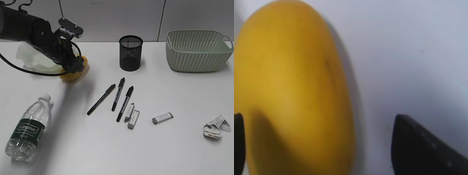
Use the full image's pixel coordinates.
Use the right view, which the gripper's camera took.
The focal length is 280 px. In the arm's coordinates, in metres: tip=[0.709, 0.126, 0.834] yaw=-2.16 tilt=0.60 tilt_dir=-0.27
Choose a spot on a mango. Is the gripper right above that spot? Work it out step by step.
Mango: at (294, 105)
Where the gripper would land: (318, 133)
Offset right in the picture ≈ -0.011 m
Offset up in the picture ≈ 0.013 m
Picture right, in the arm's axes = (cos(yaw), sin(yaw)) = (cos(-2.16), sin(-2.16)) = (-0.556, -0.831)
Picture up, in the arm's axes = (-sin(yaw), cos(yaw)) = (0.831, -0.556)
Move = offset right · picture right + offset up · picture up = -0.011 · (-0.556, -0.831) + 0.013 · (0.831, -0.556) = (0.017, 0.002) m
New position = tip + move = (0.709, 0.126) + (0.017, 0.002) = (0.726, 0.128) m
Distance to move = √(0.017² + 0.002²) = 0.017 m
Lined up (within 0.02 m)? 0.017 < 0.02, so yes
